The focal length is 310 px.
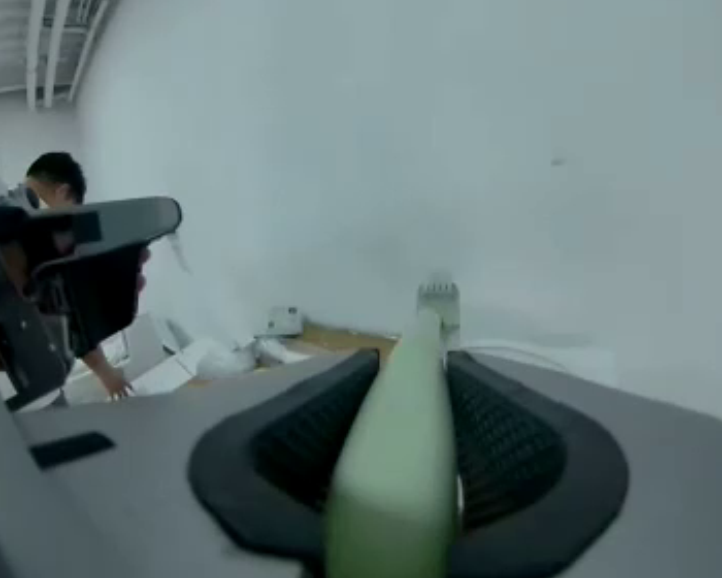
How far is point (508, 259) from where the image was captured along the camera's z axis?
0.575 metres

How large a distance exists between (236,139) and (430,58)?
0.699m

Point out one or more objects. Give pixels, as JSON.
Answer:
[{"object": "handle", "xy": [399, 512]}]

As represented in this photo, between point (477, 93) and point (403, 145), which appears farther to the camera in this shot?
point (403, 145)

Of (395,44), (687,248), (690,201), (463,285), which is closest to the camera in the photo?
(690,201)

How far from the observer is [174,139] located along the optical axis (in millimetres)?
1177

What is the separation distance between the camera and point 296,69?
666 millimetres

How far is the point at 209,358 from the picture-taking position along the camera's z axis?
0.883 meters

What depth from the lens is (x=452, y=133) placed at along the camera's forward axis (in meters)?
0.522

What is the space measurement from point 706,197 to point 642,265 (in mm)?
167

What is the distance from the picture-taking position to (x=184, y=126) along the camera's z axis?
3.573 feet

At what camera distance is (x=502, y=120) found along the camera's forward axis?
1.501ft

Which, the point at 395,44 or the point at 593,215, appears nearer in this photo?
the point at 593,215

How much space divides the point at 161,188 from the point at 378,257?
1.298m

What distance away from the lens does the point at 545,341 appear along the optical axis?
1.996ft

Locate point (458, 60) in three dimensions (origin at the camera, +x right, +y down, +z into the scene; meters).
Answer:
(0.171, -0.413, 0.447)

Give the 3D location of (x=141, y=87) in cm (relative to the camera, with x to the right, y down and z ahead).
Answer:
(-118.1, -92.8, 124.5)

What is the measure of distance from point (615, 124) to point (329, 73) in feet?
2.042
